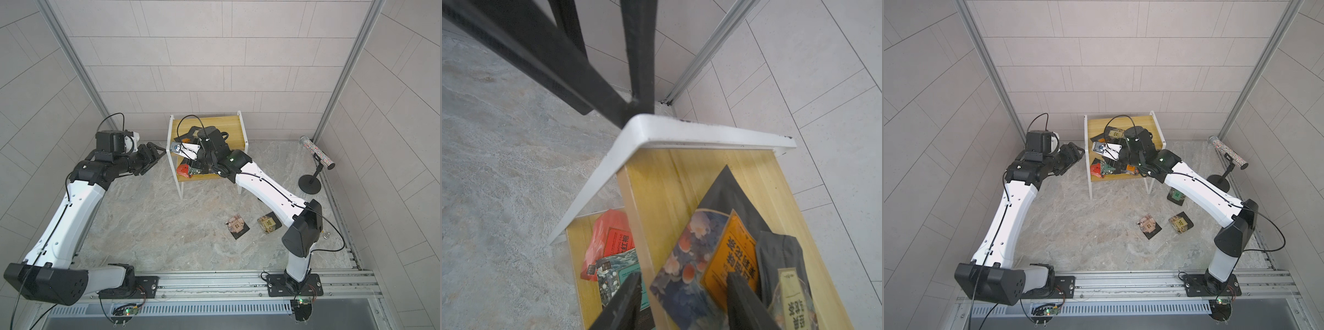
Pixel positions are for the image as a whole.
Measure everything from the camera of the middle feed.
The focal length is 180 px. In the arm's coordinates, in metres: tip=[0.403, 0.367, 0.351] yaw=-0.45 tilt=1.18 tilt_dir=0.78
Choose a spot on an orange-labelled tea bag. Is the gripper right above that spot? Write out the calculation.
Orange-labelled tea bag: pixel (715, 257)
Going straight down, the gripper lands at: (684, 280)
Gap right in the image ≈ 0.006 m
Gap up in the image ≈ 0.008 m
Image right, in the arm's axes = (cos(yaw), sin(yaw)) = (cos(-0.45), sin(-0.45)) = (0.900, -0.435)
Image up, in the arm's axes = (-sin(yaw), cos(yaw)) = (0.435, 0.900)
Move = gap right × image right + gap up × image up = 0.006 × (0.900, -0.435) + 0.008 × (0.435, 0.900) = (0.009, 0.005) m
Goal = tip + move = (0.403, 0.367) + (0.009, 0.005) = (0.412, 0.372) m
Distance to move = √(0.009² + 0.005²) = 0.010 m
Lined up (within 0.02 m)? 0.010 < 0.02, so yes
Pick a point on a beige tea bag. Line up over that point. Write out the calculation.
Beige tea bag: pixel (795, 296)
Going straight down, the gripper lands at: (684, 280)
Gap right in the image ≈ 0.078 m
Gap up in the image ≈ -0.005 m
Image right, in the arm's axes = (cos(yaw), sin(yaw)) = (cos(-0.45), sin(-0.45)) = (0.900, -0.435)
Image up, in the arm's axes = (-sin(yaw), cos(yaw)) = (0.435, 0.900)
Move = gap right × image right + gap up × image up = 0.078 × (0.900, -0.435) + (-0.005) × (0.435, 0.900) = (0.068, -0.038) m
Goal = tip + move = (0.403, 0.367) + (0.068, -0.038) = (0.471, 0.329) m
Distance to move = √(0.068² + (-0.038)²) = 0.078 m
Already lined up (within 0.02 m)? 0.078 ≥ 0.02, so no
